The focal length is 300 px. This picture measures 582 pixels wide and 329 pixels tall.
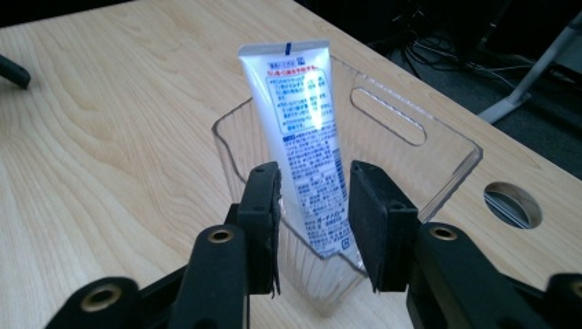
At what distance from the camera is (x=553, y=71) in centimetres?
163.5

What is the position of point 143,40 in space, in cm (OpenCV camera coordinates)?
(-19.6, -16.5, 39.5)

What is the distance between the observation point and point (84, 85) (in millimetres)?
331

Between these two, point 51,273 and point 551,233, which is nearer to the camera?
point 51,273

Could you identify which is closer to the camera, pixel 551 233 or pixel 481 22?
pixel 551 233

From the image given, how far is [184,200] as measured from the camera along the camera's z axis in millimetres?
248

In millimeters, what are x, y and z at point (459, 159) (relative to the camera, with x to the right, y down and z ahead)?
(86, -2, 152)

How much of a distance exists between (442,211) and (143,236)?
0.25 m

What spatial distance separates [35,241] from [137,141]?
0.11 meters

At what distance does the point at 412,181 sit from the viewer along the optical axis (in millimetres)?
188

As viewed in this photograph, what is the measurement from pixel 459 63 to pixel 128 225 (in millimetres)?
1899

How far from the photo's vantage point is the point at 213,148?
0.29 m

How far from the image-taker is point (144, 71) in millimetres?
353

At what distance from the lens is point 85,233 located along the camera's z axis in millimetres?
225

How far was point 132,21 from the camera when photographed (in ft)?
1.39

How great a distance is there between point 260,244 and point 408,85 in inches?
14.06

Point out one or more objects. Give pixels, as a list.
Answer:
- tube [302, 137]
- clear bin [424, 158]

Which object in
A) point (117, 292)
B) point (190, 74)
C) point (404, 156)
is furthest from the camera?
point (190, 74)
